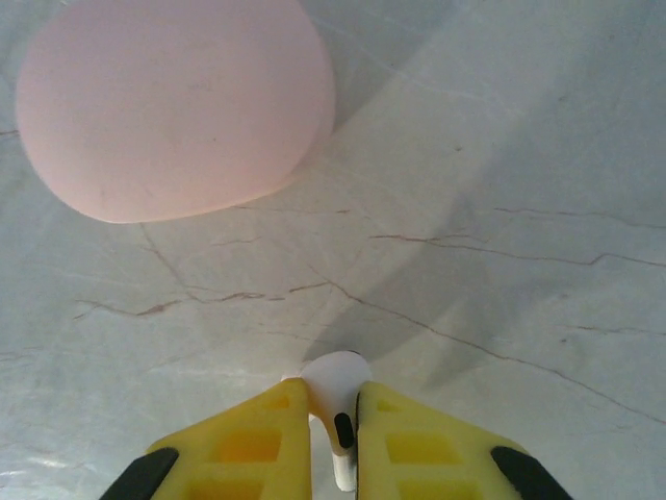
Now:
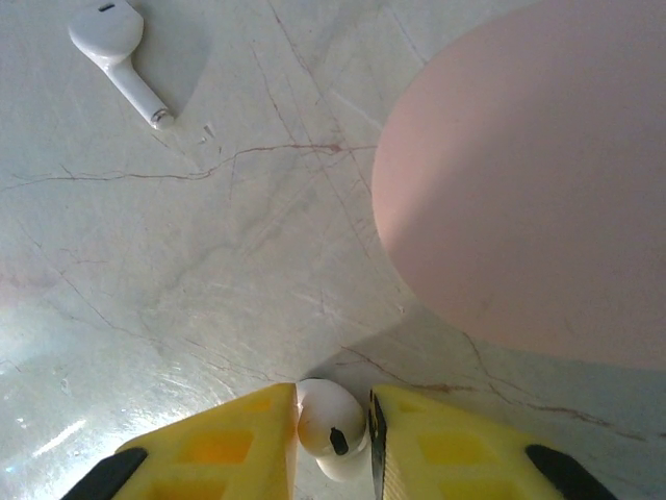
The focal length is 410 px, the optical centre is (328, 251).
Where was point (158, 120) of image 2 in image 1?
out of view
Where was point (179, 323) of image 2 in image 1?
out of view
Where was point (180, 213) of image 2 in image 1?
out of view
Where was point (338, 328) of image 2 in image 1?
[69, 284]
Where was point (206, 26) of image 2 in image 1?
out of view
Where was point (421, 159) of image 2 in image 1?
[42, 103]
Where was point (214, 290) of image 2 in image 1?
out of view
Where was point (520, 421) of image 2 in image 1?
[214, 315]
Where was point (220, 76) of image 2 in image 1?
out of view
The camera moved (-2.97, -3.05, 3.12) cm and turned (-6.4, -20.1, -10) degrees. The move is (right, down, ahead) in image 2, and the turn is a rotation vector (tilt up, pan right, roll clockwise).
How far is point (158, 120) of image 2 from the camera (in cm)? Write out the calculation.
In image 1: out of view, so can't triangulate
Depth by eye ~ 9.9 cm
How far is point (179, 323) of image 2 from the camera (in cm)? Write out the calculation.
In image 1: out of view, so can't triangulate
Depth by eye ~ 12.2 cm
